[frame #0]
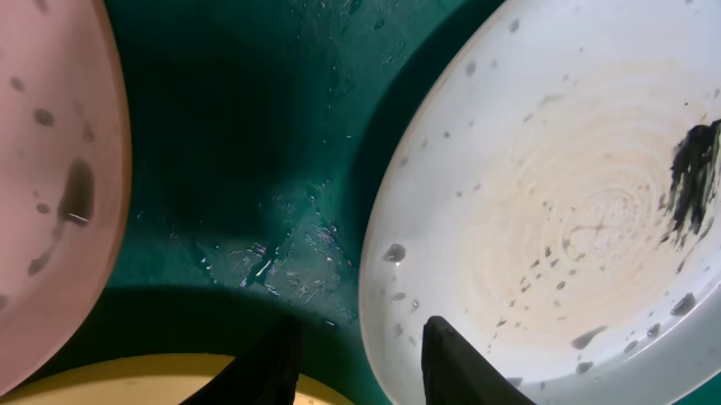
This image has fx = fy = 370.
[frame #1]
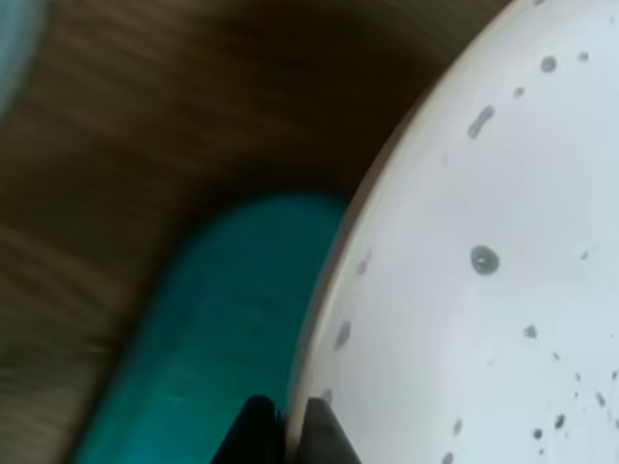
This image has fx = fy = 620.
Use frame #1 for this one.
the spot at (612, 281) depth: 0.129 m
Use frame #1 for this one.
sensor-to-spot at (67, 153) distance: 0.200 m
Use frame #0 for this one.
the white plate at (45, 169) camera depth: 0.084 m
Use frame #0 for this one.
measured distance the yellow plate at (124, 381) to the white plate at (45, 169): 0.058 m
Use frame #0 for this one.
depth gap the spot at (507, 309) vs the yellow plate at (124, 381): 0.042 m
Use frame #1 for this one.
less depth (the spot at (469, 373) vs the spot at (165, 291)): the spot at (469, 373)
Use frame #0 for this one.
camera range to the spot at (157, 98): 0.087 m
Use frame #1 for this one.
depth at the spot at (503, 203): 0.115 m
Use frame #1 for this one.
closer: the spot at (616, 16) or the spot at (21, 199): the spot at (616, 16)
